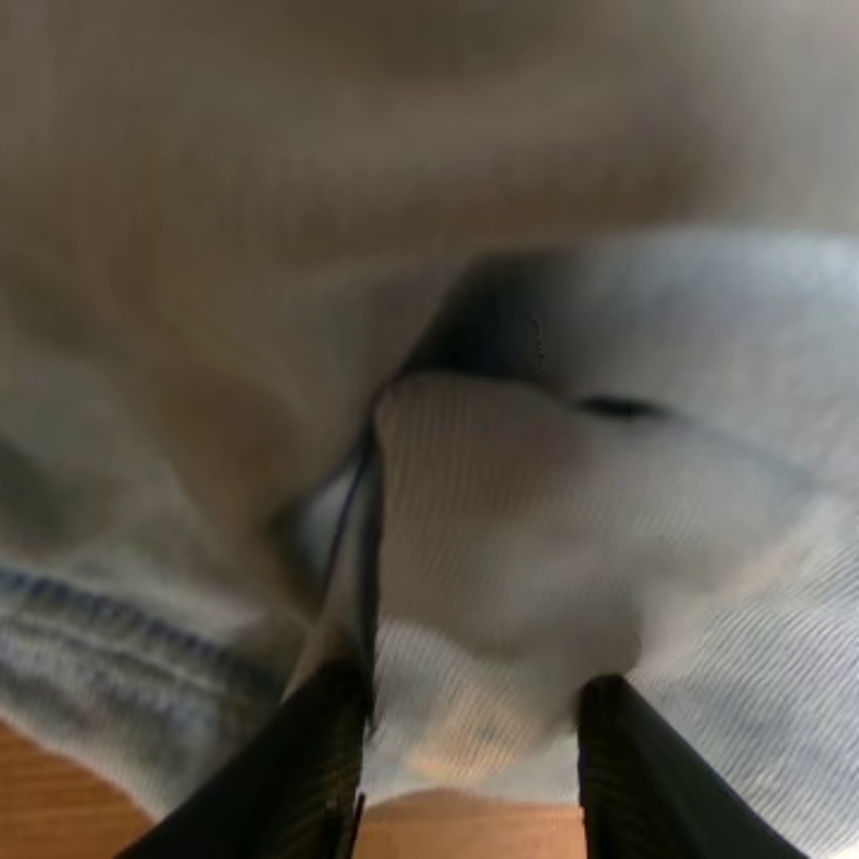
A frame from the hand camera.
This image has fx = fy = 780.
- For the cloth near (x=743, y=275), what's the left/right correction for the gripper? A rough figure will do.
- right 3 cm
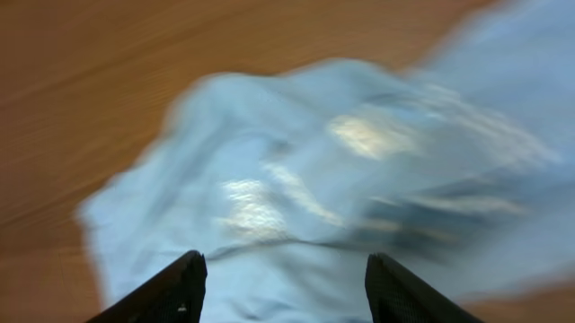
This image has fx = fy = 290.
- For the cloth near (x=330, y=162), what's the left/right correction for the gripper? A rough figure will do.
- right 4 cm
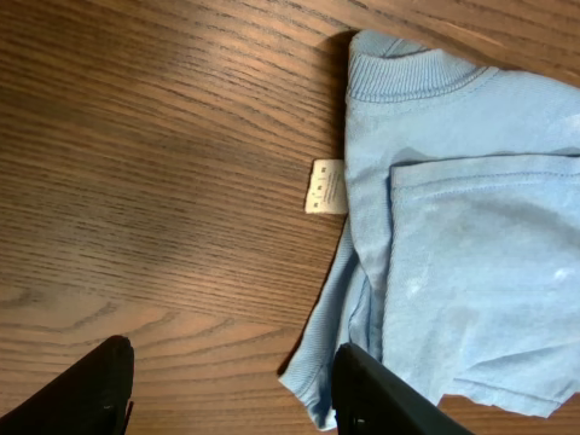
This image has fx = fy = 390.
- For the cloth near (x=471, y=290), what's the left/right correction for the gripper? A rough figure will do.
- right 12 cm
